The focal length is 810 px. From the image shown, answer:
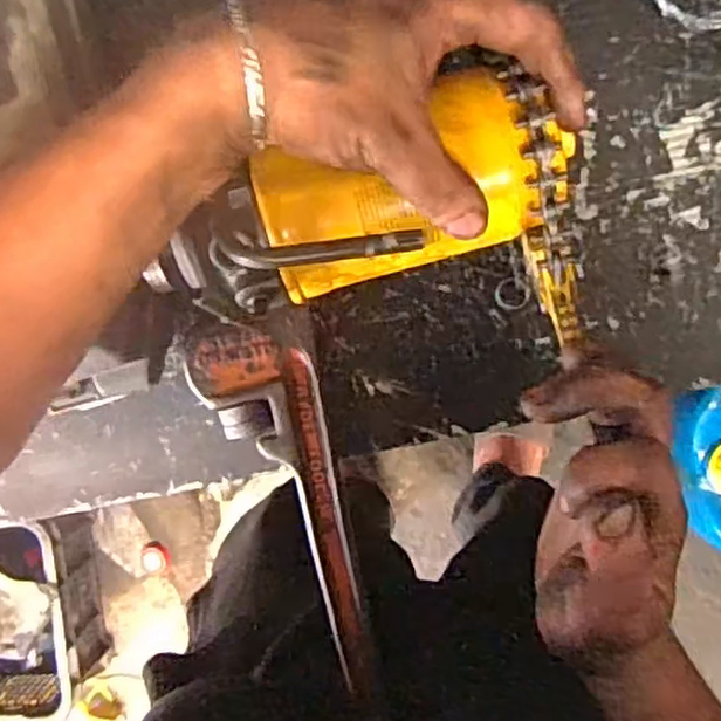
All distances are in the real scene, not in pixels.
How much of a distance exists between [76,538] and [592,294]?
1202 mm

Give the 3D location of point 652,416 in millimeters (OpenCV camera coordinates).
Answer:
(110, 21, 317)

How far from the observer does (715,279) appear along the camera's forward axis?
455 millimetres

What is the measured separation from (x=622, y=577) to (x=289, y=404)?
0.661 ft

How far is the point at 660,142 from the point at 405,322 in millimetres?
164

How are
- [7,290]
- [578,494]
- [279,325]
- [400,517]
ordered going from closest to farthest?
1. [7,290]
2. [578,494]
3. [279,325]
4. [400,517]

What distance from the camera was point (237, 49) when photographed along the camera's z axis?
11.14 inches

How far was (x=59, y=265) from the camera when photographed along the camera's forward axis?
0.910 ft

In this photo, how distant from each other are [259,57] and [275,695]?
0.33m

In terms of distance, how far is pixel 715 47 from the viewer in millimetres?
438

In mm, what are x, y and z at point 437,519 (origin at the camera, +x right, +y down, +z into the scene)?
(127, 272, 1393)

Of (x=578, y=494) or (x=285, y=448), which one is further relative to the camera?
(x=285, y=448)

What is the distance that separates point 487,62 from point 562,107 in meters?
0.04

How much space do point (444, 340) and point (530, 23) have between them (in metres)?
0.18

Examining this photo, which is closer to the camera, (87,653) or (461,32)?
(461,32)

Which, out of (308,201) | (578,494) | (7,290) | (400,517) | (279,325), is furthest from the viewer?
(400,517)

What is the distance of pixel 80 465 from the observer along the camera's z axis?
0.48 meters

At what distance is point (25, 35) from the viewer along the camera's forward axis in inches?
14.21

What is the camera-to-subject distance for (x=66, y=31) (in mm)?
378

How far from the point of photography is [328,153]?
0.31 m

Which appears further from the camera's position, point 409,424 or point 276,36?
point 409,424

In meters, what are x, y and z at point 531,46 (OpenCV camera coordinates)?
(0.066, -0.123, 0.325)

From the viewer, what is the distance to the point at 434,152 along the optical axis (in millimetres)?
314
